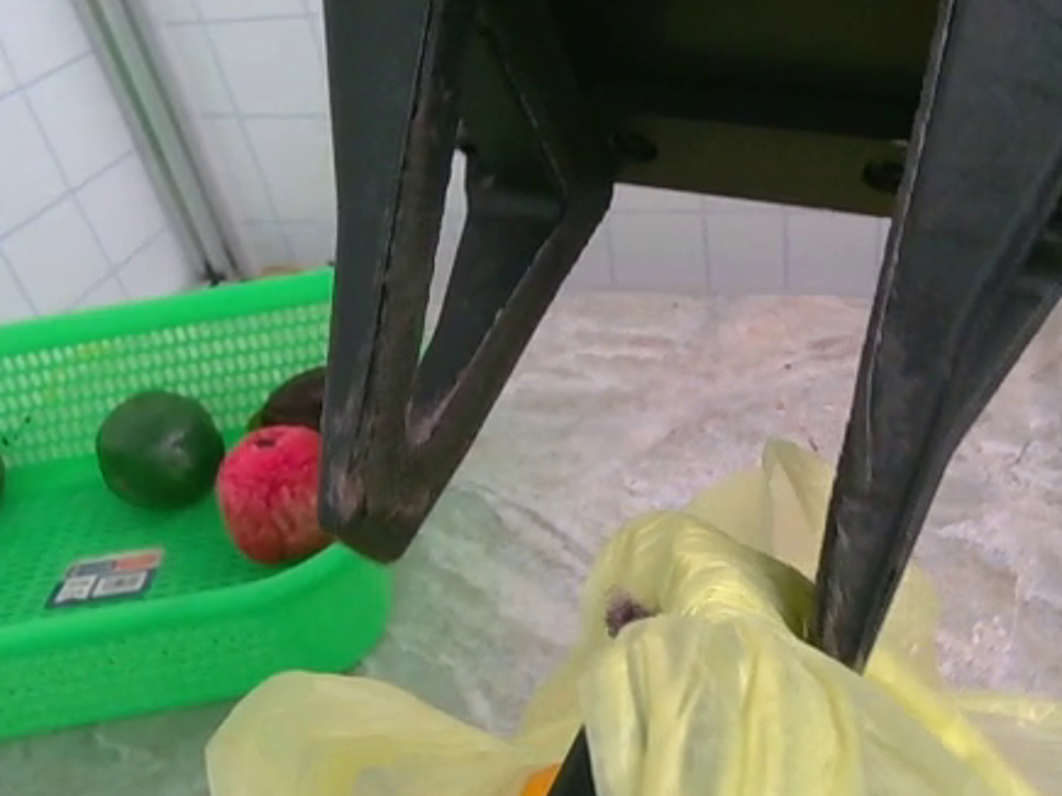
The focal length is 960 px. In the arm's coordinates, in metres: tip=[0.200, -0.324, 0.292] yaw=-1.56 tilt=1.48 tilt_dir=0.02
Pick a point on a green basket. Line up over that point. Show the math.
Green basket: at (133, 665)
Going straight down, the gripper lands at: (679, 668)
Gap right in the picture ~ -0.256 m
Gap up in the picture ~ 0.201 m
Picture right, in the arm's axes = (cos(yaw), sin(yaw)) = (cos(-1.56), sin(-1.56)) = (0.011, -1.000)
Picture up, in the arm's axes = (-sin(yaw), cos(yaw)) = (1.000, 0.011)
Move = gap right * picture right + gap up * picture up = -0.256 * (0.011, -1.000) + 0.201 * (1.000, 0.011) = (0.198, 0.258) m
Target = tip + move = (0.200, -0.324) + (0.198, 0.258) = (0.398, -0.066) m
Distance to move = sqrt(0.198**2 + 0.258**2) = 0.325 m
Lined up already (within 0.02 m)? 0.325 >= 0.02, so no
